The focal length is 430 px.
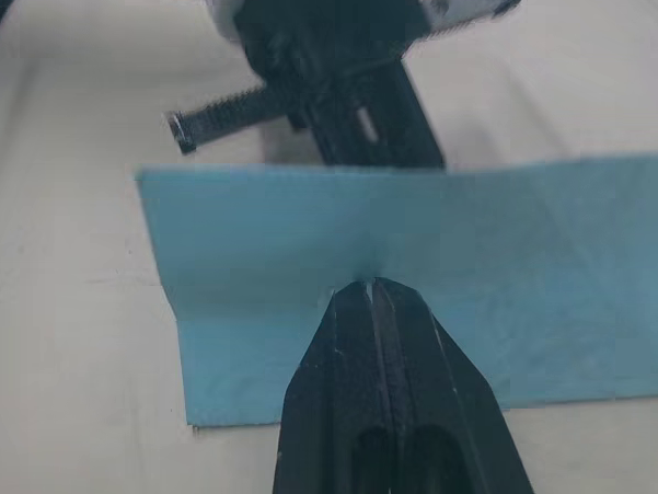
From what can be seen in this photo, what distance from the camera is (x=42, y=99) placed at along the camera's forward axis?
0.680 feet

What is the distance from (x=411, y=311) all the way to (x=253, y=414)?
0.051 m

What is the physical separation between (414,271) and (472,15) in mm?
74

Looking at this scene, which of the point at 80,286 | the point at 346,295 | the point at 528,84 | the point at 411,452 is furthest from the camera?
the point at 528,84

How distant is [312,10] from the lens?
0.355 feet

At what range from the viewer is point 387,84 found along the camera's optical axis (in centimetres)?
12.5

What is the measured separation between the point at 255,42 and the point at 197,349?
0.088 m

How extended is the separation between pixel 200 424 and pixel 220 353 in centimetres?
1.9

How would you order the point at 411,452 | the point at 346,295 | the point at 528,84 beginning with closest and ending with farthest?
the point at 411,452 → the point at 346,295 → the point at 528,84

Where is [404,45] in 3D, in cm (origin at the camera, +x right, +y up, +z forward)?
(2.0, 5.3, 11.2)

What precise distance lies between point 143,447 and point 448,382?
89 millimetres

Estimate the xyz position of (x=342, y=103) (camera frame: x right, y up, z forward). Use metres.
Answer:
(0.004, 0.042, 0.125)

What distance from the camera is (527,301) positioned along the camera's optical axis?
107mm

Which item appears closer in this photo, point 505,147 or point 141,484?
point 141,484

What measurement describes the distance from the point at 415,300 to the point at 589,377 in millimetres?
59

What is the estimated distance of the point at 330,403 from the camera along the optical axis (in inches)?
2.37

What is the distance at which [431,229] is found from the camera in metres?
0.092

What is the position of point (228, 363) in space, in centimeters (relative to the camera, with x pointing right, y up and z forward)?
(-2.5, -2.9, 10.7)

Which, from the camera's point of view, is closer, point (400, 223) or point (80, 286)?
point (400, 223)

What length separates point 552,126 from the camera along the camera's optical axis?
0.691 feet

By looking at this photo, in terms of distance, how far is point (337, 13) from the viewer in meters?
0.108

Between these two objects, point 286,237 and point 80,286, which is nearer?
point 286,237

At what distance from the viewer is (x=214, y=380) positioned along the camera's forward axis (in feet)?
0.353
